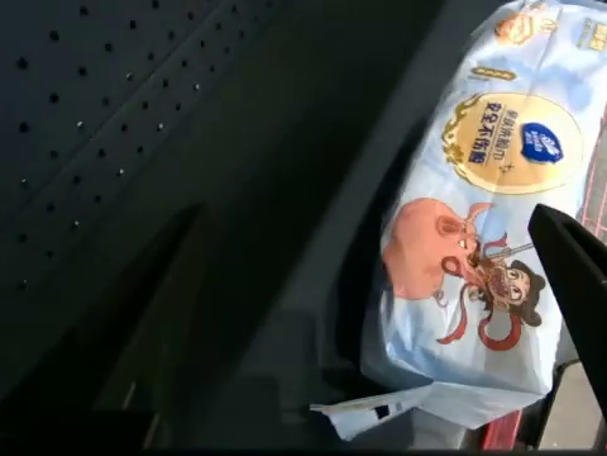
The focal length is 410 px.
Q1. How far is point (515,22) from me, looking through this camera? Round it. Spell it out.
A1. nine inches

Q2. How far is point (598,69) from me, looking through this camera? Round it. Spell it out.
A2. eight inches

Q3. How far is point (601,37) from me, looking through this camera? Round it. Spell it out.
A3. eight inches

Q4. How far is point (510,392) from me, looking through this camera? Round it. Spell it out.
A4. five inches

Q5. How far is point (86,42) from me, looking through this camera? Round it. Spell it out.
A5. eleven inches

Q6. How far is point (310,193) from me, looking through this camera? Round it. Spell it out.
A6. thirteen inches

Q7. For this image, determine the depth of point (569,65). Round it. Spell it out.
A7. eight inches

